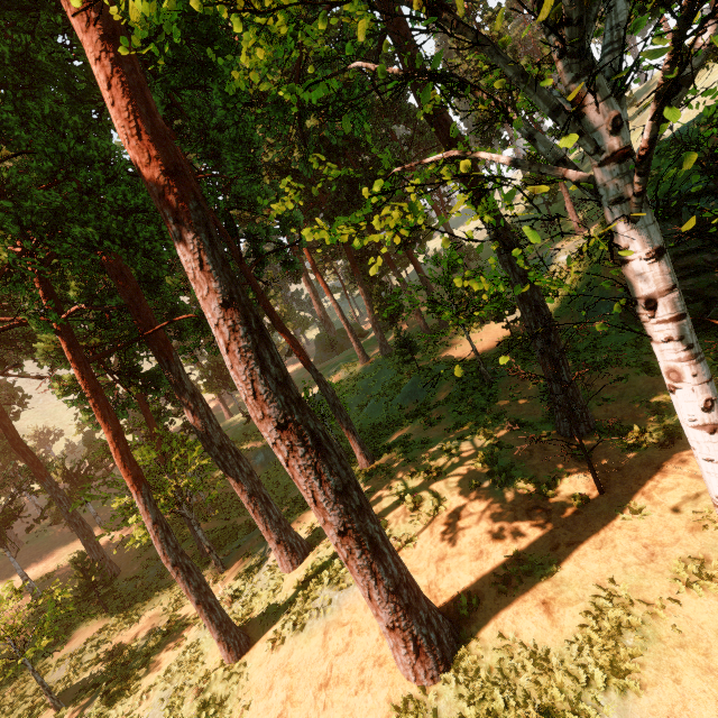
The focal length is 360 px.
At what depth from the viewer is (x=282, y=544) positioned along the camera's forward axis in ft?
44.5

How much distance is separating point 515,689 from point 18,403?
46232 mm

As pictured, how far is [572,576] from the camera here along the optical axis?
829 centimetres

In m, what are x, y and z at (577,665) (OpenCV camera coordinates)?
(4.03, 5.67, 6.63)

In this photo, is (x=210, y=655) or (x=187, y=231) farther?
(x=210, y=655)

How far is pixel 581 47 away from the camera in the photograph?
14.5ft

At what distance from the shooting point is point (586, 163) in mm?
49594

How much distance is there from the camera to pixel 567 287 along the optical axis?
237 inches

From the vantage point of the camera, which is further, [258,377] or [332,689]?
[332,689]

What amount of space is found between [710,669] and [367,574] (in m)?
5.73

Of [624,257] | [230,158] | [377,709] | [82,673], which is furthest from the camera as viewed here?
[82,673]

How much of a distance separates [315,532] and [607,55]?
53.0 ft

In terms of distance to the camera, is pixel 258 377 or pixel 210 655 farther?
pixel 210 655

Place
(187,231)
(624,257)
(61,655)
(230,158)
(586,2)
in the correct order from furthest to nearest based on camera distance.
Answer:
(61,655)
(230,158)
(187,231)
(624,257)
(586,2)

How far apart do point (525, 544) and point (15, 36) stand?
17.3m

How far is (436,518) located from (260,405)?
26.6 feet

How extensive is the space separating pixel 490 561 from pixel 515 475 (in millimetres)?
3601

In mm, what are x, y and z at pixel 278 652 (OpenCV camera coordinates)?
(-2346, 8580, 10500)

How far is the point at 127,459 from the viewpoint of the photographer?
1066 cm

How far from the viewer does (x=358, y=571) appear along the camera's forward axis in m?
7.42

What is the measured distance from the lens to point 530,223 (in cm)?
4953

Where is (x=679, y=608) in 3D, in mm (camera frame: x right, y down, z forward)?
(5994, 4672, 6719)

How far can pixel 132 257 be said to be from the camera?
1042 cm
